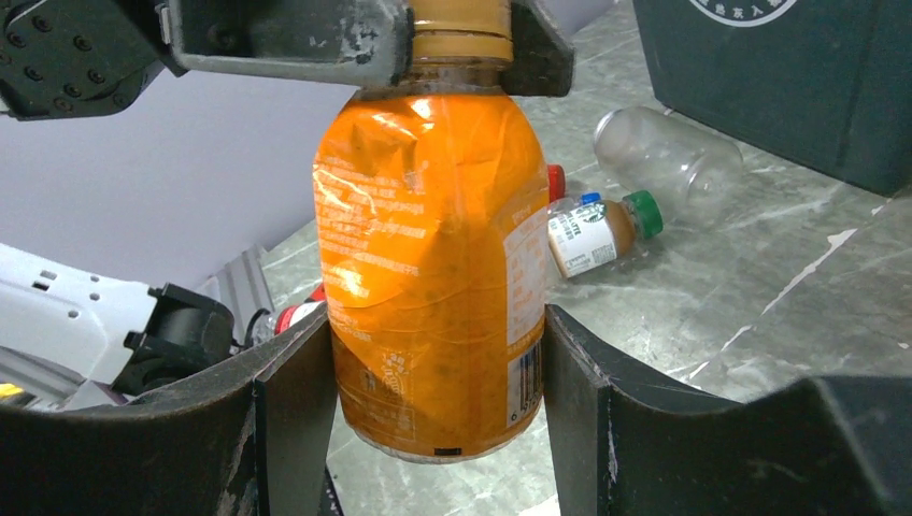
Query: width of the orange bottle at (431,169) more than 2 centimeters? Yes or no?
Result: Yes.
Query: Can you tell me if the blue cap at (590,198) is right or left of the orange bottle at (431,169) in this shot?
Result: Right.
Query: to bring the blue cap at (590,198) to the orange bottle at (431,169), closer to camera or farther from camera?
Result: Closer.
